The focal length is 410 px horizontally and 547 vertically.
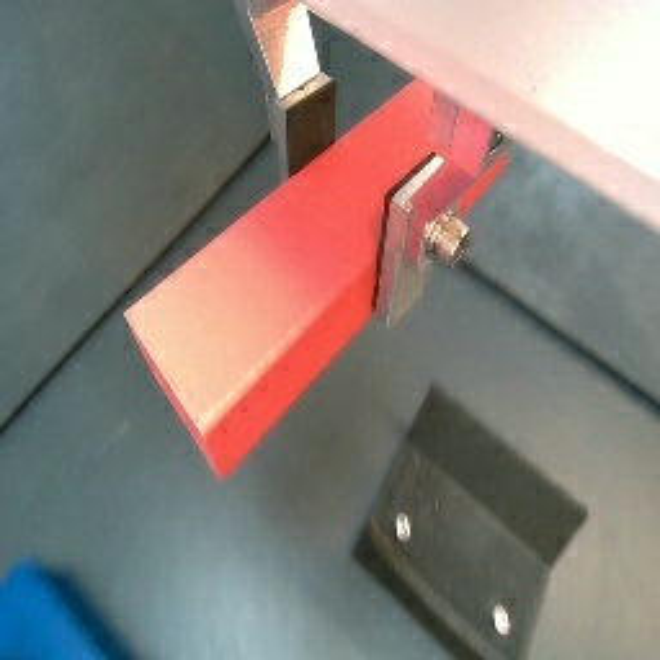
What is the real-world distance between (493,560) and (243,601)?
0.570 ft

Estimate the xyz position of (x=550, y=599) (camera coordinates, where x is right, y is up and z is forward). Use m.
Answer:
(0.159, -0.140, 0.279)

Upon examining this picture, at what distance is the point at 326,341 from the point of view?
13.3 centimetres

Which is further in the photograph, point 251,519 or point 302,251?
point 251,519

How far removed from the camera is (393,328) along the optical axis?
358 mm

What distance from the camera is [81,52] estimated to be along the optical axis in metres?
0.315

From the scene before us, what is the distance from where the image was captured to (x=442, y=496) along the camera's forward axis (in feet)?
0.971

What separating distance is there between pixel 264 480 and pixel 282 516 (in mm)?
24

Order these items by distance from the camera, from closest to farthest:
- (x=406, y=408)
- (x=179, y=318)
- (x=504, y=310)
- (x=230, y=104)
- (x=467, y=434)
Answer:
(x=179, y=318) → (x=467, y=434) → (x=406, y=408) → (x=504, y=310) → (x=230, y=104)

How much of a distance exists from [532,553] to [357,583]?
0.412ft

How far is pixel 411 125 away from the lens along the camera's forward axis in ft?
0.547

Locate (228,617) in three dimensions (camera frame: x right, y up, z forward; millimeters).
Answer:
(-62, -142, 266)

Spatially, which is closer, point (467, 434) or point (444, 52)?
point (444, 52)

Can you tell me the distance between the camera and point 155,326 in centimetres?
11.8

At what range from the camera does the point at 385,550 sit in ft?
0.889

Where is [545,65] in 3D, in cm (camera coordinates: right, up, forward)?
(3.5, 3.1, 6.2)

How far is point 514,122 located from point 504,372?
1.021 ft

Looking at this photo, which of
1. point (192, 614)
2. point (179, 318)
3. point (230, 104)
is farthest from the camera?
point (230, 104)

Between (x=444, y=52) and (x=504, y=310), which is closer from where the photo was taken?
(x=444, y=52)

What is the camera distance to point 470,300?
374 millimetres

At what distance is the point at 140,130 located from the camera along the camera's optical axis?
0.348 m

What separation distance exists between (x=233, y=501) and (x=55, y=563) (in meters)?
0.122
